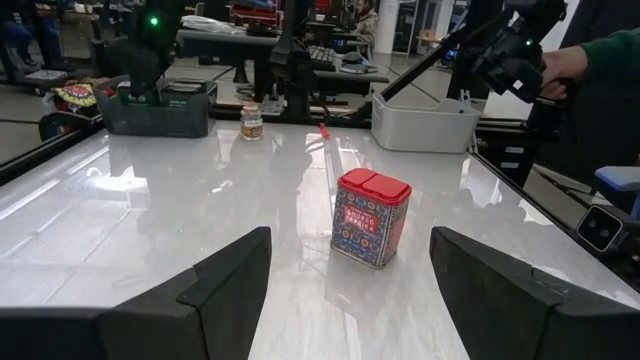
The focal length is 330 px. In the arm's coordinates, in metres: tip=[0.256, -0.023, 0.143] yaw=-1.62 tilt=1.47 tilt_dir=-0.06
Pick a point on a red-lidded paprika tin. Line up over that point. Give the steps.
Red-lidded paprika tin: pixel (372, 199)
Spot straight below the gripper: below the picture
Error right in the picture ≈ 0.042 m
Error up in the picture ≈ 0.175 m
Picture right, in the arm's axes = (cos(yaw), sin(yaw)) = (cos(-1.62), sin(-1.62)) = (-0.049, -0.999)
Picture up, in the arm's axes = (-sin(yaw), cos(yaw)) = (0.999, -0.049)
Move = error right × picture right + error up × picture up = 0.042 × (-0.049, -0.999) + 0.175 × (0.999, -0.049) = (0.173, -0.051) m
New position = tip + move = (0.256, -0.023) + (0.173, -0.051) = (0.429, -0.074) m
Length of the move = √(0.173² + (-0.051)²) = 0.180 m
Lined up to begin with (within 0.02 m)? 0.180 ≥ 0.02, so no
